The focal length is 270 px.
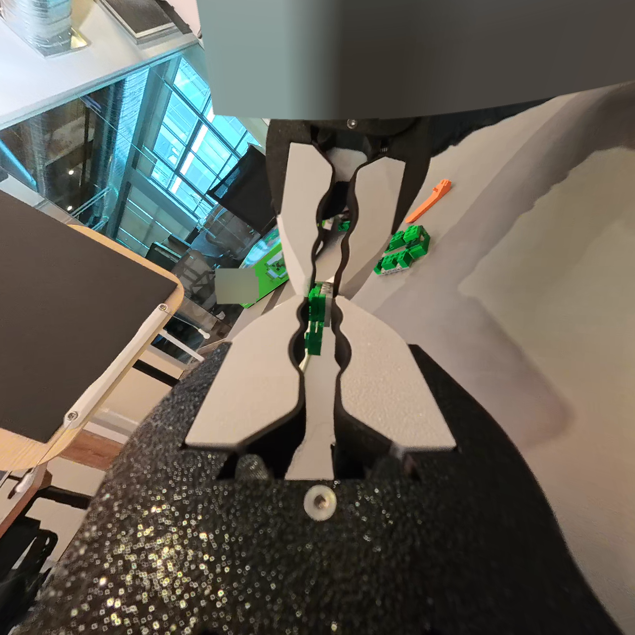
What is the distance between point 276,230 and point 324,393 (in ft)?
1.66

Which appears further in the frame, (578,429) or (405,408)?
(578,429)

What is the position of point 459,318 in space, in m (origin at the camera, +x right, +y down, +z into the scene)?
(0.120, 0.001, 0.225)

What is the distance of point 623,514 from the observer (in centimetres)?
11.1

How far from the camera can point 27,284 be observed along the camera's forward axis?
0.40 m

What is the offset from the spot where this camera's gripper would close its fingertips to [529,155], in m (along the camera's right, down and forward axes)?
(0.230, -0.167, 0.145)

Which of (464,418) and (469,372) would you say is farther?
(469,372)

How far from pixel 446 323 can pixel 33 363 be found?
521 millimetres

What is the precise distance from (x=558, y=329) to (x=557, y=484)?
9.1cm

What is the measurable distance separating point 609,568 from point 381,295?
0.839 feet

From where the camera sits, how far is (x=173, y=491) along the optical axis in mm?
54

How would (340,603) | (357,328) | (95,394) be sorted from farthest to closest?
(95,394), (357,328), (340,603)

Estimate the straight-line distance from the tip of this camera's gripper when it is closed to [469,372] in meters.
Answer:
0.13

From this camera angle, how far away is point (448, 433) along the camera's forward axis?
0.216 feet

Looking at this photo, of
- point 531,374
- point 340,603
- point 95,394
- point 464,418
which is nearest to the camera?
point 340,603

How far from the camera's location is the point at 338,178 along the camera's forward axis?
0.18 metres

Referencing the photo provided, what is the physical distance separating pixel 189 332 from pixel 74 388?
419.7 cm

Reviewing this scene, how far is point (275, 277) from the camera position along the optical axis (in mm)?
619

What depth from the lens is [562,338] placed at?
0.539ft

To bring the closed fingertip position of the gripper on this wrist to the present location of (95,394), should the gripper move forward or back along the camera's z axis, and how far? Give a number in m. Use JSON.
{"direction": "forward", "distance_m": 0.229}

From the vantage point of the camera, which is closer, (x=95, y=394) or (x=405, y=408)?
(x=405, y=408)

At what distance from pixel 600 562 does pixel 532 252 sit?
19.5 centimetres

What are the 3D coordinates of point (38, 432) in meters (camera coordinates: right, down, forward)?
(-0.358, 0.147, 0.341)

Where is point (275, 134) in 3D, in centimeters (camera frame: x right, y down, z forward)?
(-2.3, -10.3, 15.0)

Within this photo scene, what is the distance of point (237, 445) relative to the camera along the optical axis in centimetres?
6.3

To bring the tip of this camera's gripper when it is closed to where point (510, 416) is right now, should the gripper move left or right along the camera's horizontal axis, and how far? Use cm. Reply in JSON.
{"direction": "right", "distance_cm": 11.4}

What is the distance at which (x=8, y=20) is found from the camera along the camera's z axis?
208.0cm
